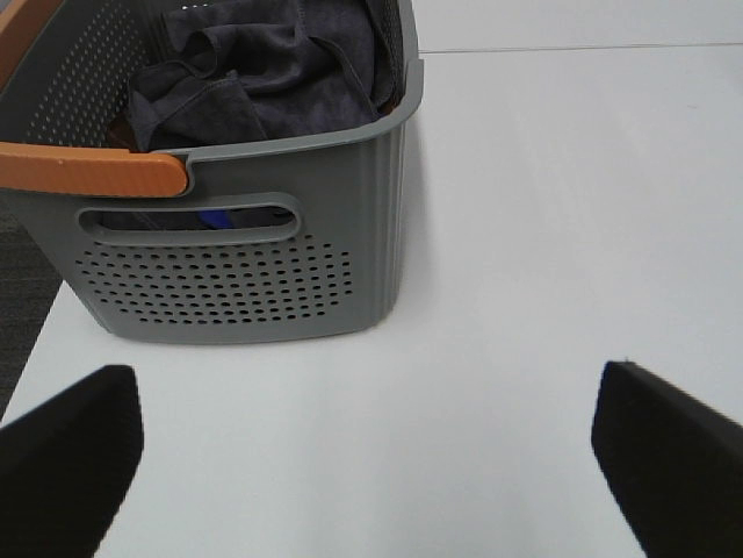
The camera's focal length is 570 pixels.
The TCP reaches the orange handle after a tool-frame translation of 130 mm left, 10 mm up and 175 mm forward.
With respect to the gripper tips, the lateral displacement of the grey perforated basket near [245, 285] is 75 mm left.
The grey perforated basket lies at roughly 365 mm from the camera.
